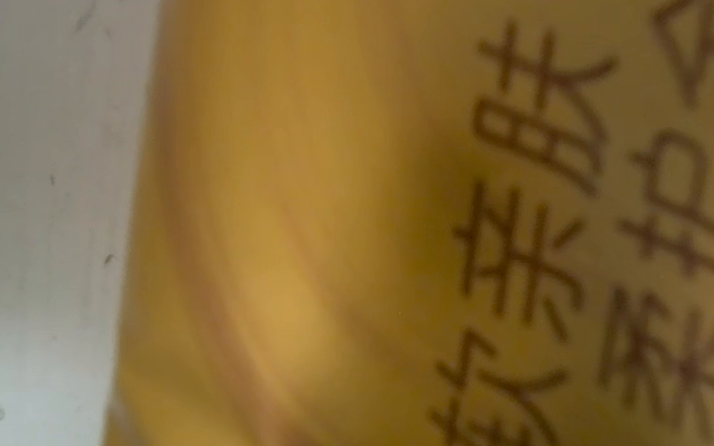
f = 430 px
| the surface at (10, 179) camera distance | 11.8 centimetres |
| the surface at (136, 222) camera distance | 11.4 centimetres |
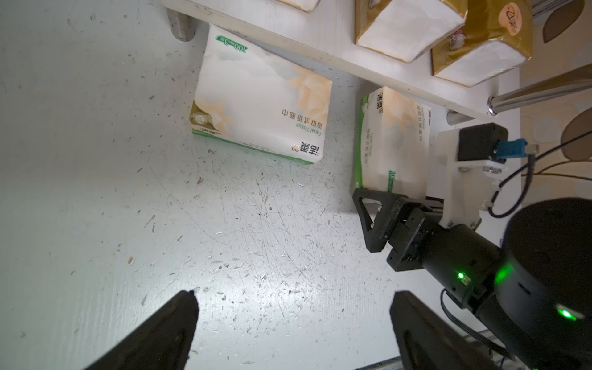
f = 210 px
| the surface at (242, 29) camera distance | 19.2 centimetres |
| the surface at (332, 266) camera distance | 28.3 centimetres |
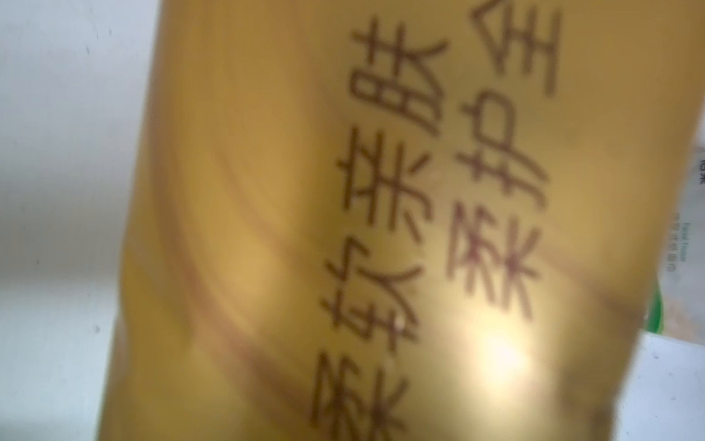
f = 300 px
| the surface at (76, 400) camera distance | 17.7 centimetres |
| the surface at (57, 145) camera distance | 17.9 centimetres |
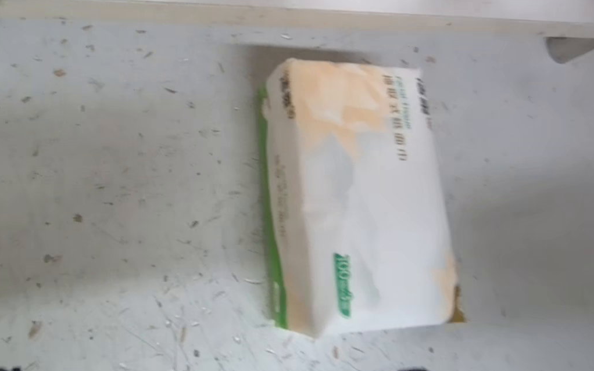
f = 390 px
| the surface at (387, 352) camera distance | 26.3 centimetres |
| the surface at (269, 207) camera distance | 22.6 centimetres |
